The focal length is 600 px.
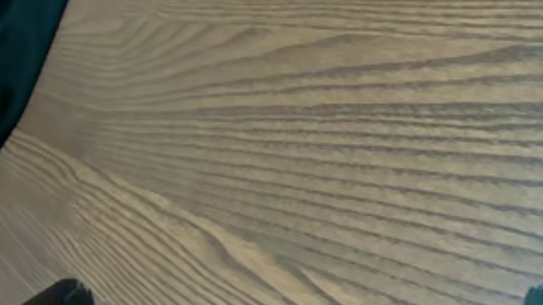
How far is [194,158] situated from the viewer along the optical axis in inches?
14.82

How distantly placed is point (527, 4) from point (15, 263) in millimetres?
431

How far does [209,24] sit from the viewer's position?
41.6cm

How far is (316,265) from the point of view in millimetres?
282

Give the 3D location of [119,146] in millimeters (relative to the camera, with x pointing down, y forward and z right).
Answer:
(-5, 447, -110)

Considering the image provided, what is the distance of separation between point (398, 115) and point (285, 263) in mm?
90

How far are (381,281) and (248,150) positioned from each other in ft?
0.392

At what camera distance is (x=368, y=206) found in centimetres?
27.1

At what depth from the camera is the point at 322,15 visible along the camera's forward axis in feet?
1.099

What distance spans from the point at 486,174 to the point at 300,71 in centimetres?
13.2

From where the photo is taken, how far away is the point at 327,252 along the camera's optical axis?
0.280 m

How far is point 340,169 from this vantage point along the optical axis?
290 millimetres

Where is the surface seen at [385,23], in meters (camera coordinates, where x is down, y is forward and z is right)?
(-0.066, 0.299, 0.058)

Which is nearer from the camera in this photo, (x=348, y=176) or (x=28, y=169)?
(x=348, y=176)

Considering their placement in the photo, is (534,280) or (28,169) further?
(28,169)

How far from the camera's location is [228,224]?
334mm

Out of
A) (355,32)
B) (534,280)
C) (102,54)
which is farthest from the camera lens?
(102,54)

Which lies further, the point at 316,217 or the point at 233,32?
the point at 233,32

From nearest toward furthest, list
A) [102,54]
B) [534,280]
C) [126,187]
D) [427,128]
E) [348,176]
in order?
[534,280], [427,128], [348,176], [126,187], [102,54]

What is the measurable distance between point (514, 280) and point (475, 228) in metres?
0.025

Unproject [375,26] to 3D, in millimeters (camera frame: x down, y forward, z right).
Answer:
(-65, 303, 54)

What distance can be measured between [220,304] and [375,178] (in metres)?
0.109

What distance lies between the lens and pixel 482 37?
10.02 inches
